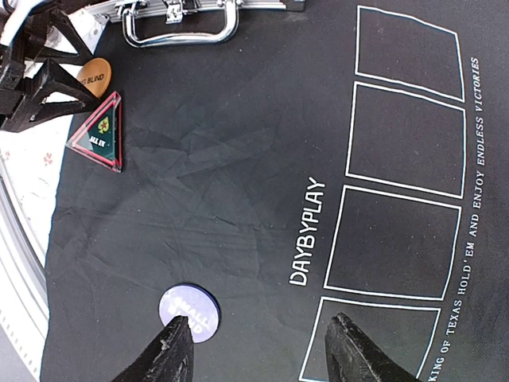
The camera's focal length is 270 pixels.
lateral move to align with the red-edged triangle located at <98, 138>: 134 millimeters to the left
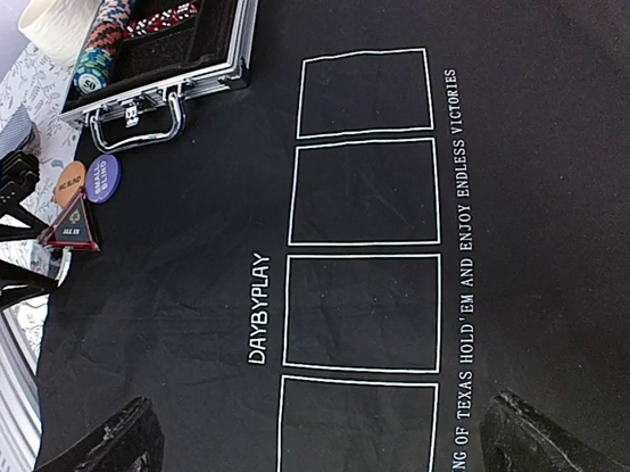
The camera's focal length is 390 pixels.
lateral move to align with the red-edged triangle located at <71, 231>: 223 millimeters to the left
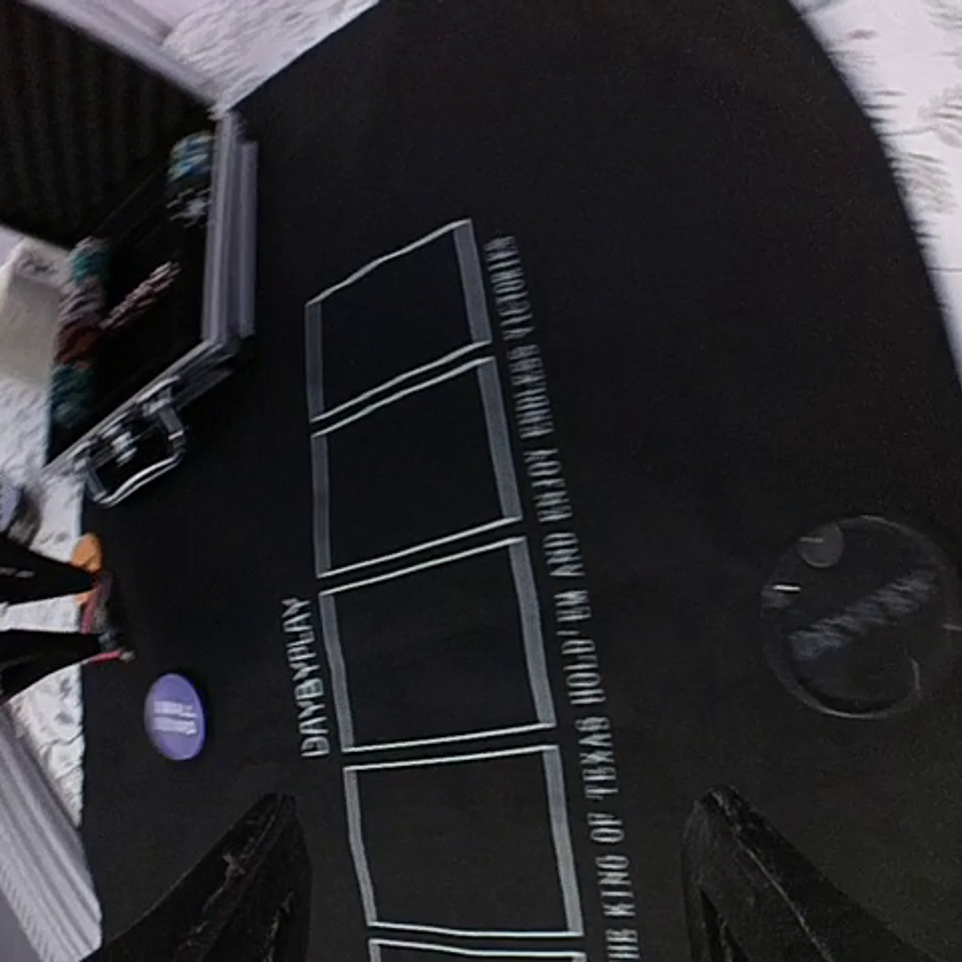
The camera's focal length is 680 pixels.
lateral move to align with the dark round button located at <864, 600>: 113 millimeters to the right
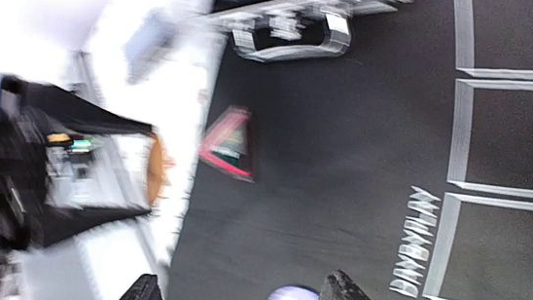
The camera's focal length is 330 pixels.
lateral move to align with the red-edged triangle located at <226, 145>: 11 millimeters to the left
